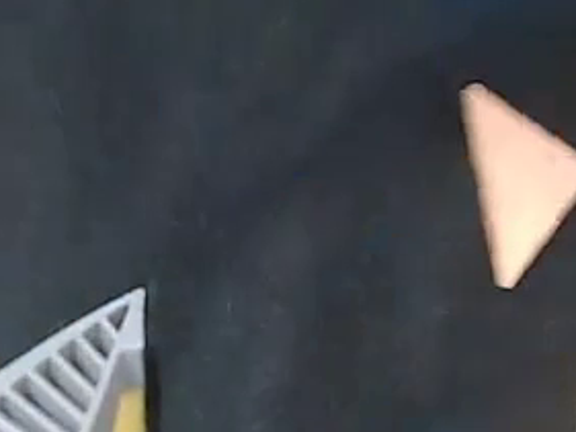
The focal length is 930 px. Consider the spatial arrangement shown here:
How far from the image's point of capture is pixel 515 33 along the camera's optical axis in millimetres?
222

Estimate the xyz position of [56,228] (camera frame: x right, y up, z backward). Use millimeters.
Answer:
(-57, -3, -225)

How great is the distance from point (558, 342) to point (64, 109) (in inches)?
5.21

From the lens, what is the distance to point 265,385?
23.4cm

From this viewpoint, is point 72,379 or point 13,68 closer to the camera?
point 72,379

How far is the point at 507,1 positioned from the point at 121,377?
14.5cm

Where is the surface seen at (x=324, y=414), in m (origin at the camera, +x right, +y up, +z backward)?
(0.009, -0.049, -0.236)

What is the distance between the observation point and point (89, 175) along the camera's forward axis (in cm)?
22.3

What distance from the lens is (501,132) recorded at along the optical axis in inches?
8.84

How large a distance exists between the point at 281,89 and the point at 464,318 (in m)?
0.071

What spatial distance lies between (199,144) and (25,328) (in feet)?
0.208

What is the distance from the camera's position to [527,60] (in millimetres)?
223

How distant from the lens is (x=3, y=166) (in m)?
0.222

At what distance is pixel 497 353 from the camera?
0.235 meters

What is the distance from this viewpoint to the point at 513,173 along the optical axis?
0.742 feet

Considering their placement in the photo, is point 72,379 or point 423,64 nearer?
point 72,379

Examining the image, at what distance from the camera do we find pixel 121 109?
0.221 m

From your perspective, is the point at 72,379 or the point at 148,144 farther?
the point at 148,144

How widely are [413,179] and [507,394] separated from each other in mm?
58

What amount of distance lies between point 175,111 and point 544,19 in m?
0.089

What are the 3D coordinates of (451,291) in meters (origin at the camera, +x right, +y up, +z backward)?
(0.039, -0.018, -0.232)
